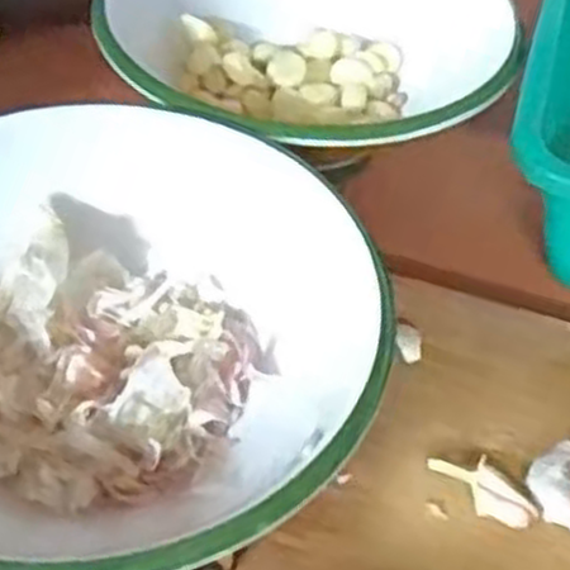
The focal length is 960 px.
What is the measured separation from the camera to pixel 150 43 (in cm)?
57.1

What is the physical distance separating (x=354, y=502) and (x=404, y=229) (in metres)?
0.28

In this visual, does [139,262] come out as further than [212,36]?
No

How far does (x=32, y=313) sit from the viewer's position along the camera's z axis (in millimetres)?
423

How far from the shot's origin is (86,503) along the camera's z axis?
1.266ft

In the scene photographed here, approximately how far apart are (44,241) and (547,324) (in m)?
0.25

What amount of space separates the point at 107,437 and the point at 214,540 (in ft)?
0.35

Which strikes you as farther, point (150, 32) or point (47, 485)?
point (150, 32)

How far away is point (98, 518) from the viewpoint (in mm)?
379

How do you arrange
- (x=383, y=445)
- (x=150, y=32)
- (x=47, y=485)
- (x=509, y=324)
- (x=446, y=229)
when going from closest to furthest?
(x=47, y=485) → (x=383, y=445) → (x=509, y=324) → (x=150, y=32) → (x=446, y=229)

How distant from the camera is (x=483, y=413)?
1.456ft

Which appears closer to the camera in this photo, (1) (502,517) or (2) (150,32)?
(1) (502,517)

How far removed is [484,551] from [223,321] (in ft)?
0.47

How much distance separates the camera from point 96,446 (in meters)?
0.40

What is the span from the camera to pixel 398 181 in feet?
2.11

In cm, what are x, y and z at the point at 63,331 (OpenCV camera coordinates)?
(-10.3, 2.1, 44.4)

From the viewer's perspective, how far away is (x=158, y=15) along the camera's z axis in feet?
1.87

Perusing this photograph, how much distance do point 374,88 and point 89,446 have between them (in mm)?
287

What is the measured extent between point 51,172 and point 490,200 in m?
0.32

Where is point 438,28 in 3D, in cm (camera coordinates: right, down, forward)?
(10.0, -16.7, 61.7)

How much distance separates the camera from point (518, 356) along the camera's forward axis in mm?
470

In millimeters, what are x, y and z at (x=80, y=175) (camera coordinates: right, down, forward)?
(-102, -54, 468)

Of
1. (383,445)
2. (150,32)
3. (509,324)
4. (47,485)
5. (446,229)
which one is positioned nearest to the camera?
(47,485)
